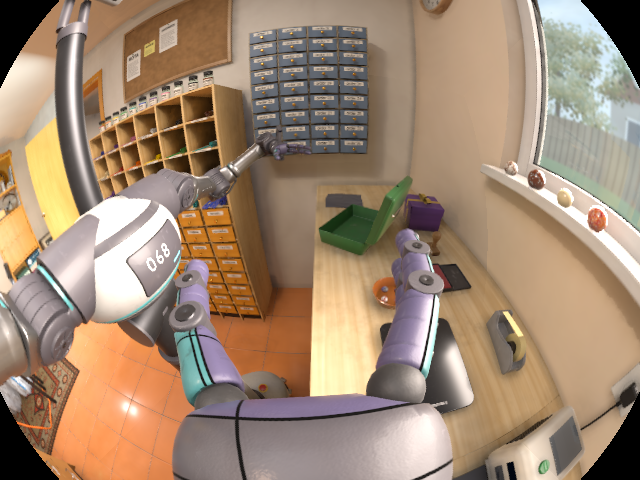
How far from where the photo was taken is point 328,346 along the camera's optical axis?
0.40 m

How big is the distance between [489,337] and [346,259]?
1.533 feet

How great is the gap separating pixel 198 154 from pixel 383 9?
1.30 meters

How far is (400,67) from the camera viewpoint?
851 mm

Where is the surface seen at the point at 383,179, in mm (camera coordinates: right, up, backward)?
(388, 370, -1230)

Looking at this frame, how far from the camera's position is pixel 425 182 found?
39.74 inches

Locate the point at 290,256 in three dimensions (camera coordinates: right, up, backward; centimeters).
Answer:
(-21.6, -12.1, -154.7)

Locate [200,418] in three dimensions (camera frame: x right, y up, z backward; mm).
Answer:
(-22, -32, -25)

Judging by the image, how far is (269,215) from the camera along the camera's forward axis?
4.479ft

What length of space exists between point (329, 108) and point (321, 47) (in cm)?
31.9

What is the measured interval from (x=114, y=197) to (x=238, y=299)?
1.16 meters

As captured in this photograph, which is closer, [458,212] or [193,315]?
[193,315]

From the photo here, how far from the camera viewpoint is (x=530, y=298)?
13.94 inches

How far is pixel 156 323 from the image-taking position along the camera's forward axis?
286 millimetres

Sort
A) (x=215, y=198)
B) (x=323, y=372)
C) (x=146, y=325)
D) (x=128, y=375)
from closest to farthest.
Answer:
(x=146, y=325) < (x=323, y=372) < (x=215, y=198) < (x=128, y=375)

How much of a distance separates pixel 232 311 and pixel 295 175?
100.5 cm

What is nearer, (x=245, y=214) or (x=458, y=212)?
(x=458, y=212)

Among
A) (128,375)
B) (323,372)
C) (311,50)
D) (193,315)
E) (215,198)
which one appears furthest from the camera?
(128,375)

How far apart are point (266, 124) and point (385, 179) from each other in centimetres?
75.8

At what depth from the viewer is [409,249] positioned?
7.5 centimetres

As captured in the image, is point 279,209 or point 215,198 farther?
point 279,209

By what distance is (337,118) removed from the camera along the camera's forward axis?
35.26 inches

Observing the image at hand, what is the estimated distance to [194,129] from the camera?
79.3 centimetres
